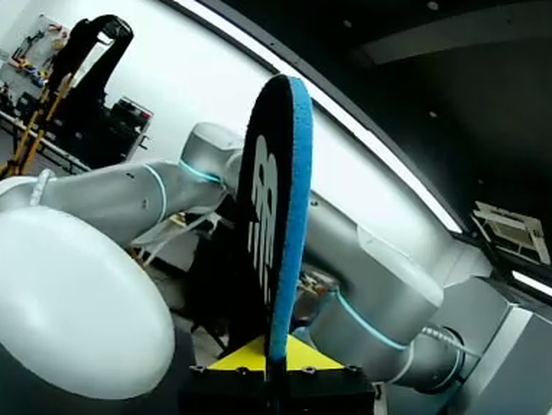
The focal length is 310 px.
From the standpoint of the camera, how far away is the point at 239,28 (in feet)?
8.25

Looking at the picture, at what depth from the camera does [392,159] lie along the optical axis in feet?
11.58

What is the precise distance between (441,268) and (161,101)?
4814 millimetres

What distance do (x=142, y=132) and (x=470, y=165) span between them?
419.4 cm

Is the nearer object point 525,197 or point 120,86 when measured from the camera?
point 120,86

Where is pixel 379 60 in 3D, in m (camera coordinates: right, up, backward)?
(0.999, 1.448, -2.618)

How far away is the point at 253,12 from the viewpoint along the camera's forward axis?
8.514 feet

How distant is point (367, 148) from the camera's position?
12.363ft

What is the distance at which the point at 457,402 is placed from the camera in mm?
359

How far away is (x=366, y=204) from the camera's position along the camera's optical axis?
3904mm

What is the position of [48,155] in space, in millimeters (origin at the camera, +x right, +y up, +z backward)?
(-2322, 557, -2457)

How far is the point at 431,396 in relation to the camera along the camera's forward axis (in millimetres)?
433

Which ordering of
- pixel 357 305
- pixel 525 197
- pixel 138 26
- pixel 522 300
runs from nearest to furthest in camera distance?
pixel 357 305
pixel 522 300
pixel 138 26
pixel 525 197

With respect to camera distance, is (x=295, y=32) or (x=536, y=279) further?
(x=536, y=279)

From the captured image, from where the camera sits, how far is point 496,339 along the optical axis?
0.36 meters

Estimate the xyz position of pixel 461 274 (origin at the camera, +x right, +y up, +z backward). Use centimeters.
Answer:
(316.1, -110.4, -442.5)

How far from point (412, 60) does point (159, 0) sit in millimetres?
2723

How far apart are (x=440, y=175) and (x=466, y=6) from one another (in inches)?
108.08

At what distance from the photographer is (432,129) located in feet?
11.48

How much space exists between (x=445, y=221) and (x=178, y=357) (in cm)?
452.8

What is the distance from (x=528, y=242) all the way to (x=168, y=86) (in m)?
4.32

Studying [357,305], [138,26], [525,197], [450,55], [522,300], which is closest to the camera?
[357,305]
